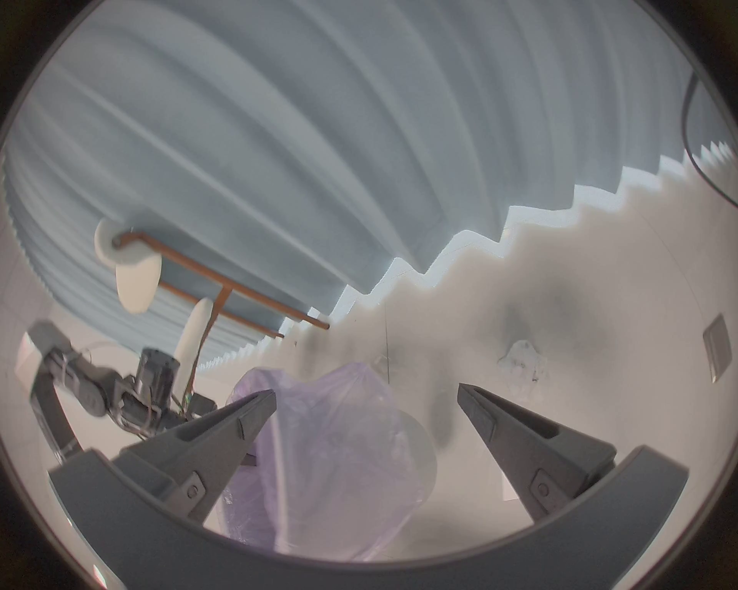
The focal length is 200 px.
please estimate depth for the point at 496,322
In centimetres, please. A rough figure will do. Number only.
40

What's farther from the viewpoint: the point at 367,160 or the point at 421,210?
point at 421,210

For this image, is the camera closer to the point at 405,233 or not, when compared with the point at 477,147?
No

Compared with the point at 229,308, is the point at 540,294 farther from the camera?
No

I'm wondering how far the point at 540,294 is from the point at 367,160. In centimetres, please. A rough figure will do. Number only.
46

